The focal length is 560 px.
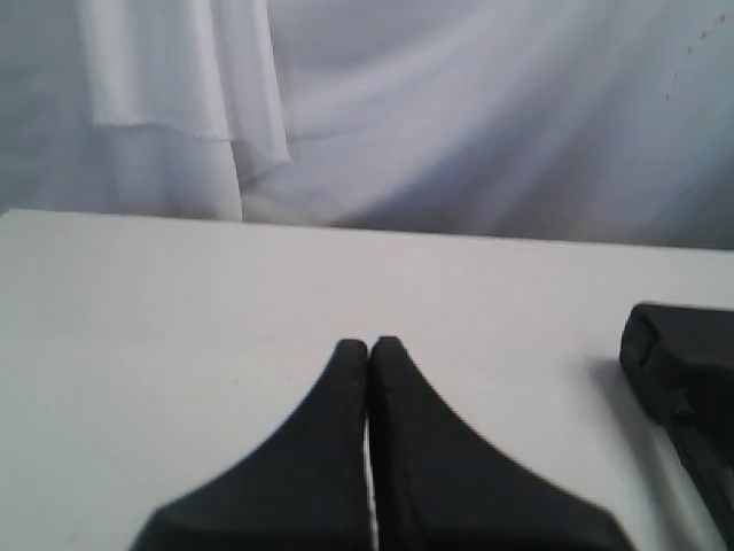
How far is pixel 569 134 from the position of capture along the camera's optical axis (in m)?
0.841

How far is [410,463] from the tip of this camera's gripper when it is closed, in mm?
50

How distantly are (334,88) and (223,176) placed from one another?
8.49 inches

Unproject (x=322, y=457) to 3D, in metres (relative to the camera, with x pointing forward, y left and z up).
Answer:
(0.071, 0.005, -0.026)

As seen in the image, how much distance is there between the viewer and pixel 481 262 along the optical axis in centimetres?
64.0

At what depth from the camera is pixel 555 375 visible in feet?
1.515

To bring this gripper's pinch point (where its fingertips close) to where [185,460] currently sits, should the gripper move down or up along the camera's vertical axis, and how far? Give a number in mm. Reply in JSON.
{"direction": "down", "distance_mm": 107}

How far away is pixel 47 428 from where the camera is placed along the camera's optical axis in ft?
1.307

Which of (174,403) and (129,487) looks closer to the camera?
(129,487)

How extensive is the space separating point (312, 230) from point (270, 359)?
0.872 ft

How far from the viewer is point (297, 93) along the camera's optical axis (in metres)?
0.867

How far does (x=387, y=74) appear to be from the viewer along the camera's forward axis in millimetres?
835

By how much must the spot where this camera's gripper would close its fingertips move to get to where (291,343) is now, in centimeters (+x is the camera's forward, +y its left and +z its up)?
(37.4, 6.6, -5.0)

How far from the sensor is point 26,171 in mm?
899

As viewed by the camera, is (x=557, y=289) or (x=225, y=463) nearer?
(x=225, y=463)

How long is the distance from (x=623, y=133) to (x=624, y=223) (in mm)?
144

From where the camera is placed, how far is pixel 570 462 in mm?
381

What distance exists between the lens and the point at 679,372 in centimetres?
38.8

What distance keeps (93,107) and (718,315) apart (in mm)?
807

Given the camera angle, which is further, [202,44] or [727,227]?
[727,227]

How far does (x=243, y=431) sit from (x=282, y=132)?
0.575 metres

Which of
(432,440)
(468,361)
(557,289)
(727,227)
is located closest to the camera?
(432,440)

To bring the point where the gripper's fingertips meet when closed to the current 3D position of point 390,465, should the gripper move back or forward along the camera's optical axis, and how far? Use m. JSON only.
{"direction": "back", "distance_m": 0.044}

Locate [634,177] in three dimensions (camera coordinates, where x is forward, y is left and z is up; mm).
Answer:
(860, -407, 110)

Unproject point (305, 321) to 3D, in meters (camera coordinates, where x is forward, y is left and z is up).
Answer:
(0.524, 0.055, -0.067)

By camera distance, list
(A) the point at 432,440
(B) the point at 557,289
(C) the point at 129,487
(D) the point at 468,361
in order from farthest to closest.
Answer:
(B) the point at 557,289 → (D) the point at 468,361 → (C) the point at 129,487 → (A) the point at 432,440

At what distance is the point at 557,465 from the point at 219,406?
0.793ft
